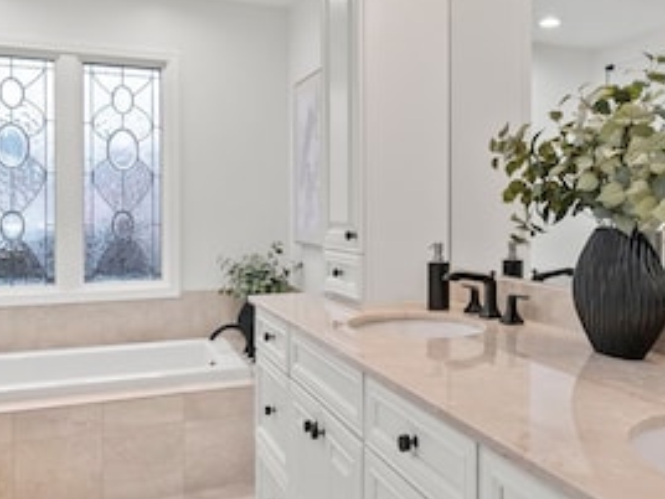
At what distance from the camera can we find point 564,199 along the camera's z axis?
1490 mm

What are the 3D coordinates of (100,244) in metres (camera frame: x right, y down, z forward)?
(-1.24, -0.04, 4.14)

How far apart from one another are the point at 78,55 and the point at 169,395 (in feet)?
6.61

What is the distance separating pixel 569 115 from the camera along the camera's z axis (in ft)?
5.57

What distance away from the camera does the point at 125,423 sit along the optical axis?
3.05 m

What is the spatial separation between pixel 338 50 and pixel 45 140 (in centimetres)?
224

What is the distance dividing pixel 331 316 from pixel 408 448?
0.87 metres

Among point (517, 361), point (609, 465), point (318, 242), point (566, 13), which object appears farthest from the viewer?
point (318, 242)

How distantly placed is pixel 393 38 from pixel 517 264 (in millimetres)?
826

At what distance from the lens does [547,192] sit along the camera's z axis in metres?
1.53

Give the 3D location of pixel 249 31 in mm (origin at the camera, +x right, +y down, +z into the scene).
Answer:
(-460, -1318, 4228)

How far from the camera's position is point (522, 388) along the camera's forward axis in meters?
1.19

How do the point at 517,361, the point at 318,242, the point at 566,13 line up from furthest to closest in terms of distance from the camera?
the point at 318,242 > the point at 566,13 > the point at 517,361

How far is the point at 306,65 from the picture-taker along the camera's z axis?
398cm

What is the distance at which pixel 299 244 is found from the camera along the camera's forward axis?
418 centimetres

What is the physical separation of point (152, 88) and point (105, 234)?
2.87 feet

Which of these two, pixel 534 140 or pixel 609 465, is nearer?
pixel 609 465

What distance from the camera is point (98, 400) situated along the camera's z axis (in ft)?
10.00

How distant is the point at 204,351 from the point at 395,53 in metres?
2.29

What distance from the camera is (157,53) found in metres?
4.09

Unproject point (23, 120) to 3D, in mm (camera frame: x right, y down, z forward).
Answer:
(-1597, -704, 3994)

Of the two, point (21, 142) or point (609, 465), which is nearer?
point (609, 465)

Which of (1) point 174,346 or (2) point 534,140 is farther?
(1) point 174,346
